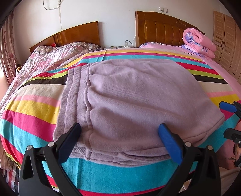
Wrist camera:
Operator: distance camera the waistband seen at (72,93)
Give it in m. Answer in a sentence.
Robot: The z-distance from the camera to the waistband seen at (72,93) is 0.141 meters.
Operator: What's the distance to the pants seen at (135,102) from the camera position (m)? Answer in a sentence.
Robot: The pants seen at (135,102) lies at roughly 0.121 meters from the camera.
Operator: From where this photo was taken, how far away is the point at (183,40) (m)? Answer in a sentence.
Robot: The point at (183,40) lies at roughly 1.135 meters from the camera.
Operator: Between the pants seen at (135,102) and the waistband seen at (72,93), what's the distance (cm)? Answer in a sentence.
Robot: As the crow flies, the pants seen at (135,102) to the waistband seen at (72,93) is 10.3 centimeters.
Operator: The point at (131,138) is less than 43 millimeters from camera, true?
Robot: No
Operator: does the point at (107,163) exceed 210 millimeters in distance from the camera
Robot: No
